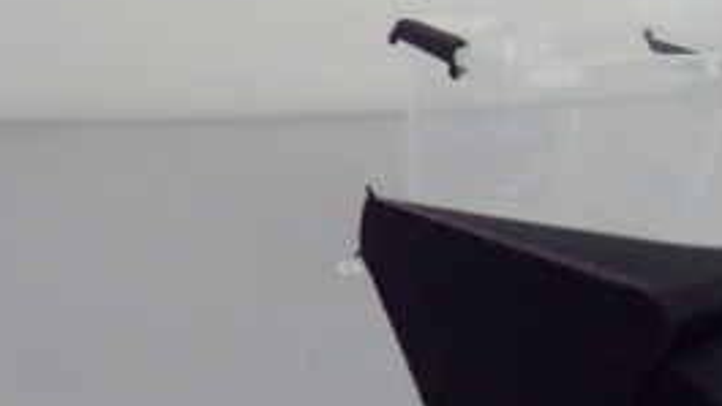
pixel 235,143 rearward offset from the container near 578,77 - 35.7 cm
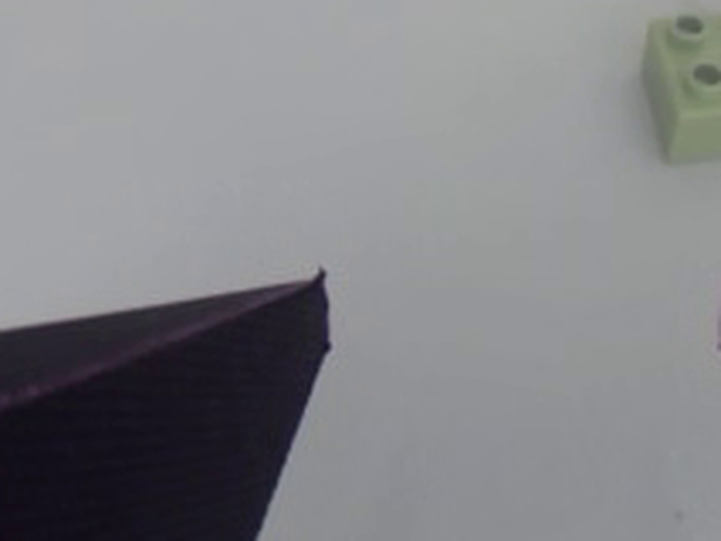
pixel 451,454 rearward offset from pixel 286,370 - 4.8 cm
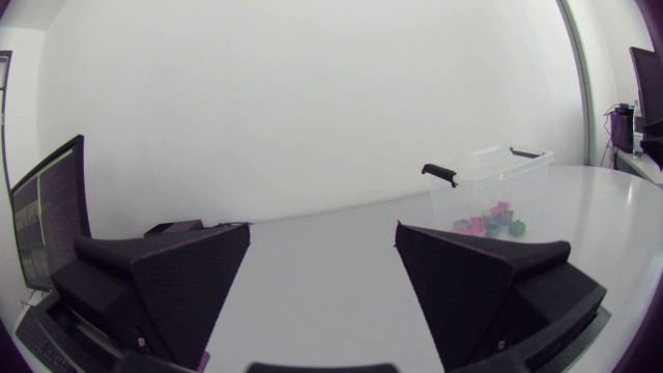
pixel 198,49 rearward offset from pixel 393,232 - 13.9 cm
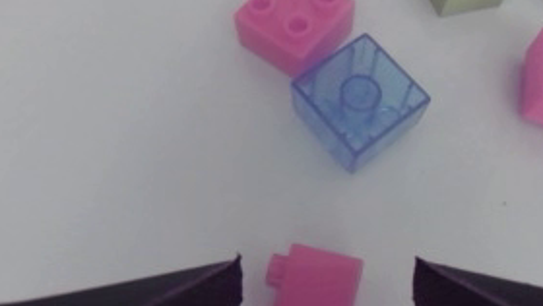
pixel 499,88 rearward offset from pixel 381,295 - 2.0 cm
